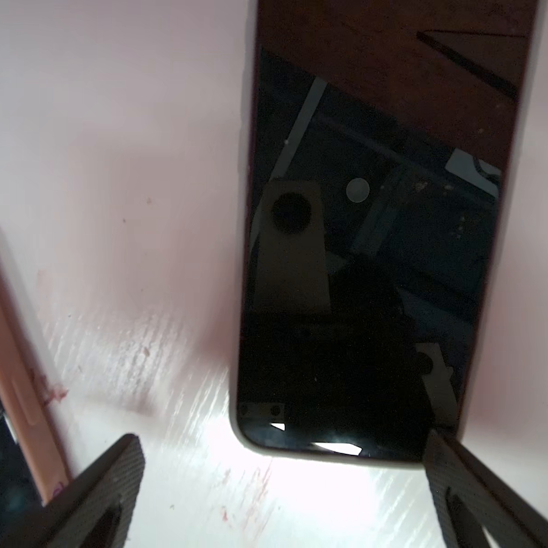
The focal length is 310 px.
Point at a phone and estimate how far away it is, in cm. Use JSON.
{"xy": [386, 97], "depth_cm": 8.9}
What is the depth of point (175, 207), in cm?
9.6
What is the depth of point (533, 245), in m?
0.095
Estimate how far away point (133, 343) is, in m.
0.103
